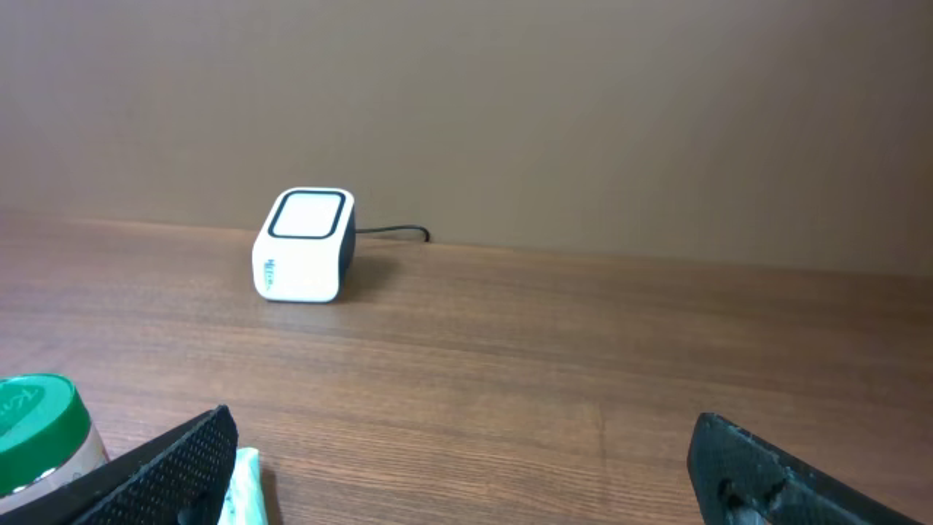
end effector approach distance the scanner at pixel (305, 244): 37.0 centimetres.
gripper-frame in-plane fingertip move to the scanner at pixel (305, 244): Left: 16.2 centimetres, then down: 11.3 centimetres.
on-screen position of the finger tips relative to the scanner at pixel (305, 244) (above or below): Below.
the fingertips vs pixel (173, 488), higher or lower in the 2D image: Higher.
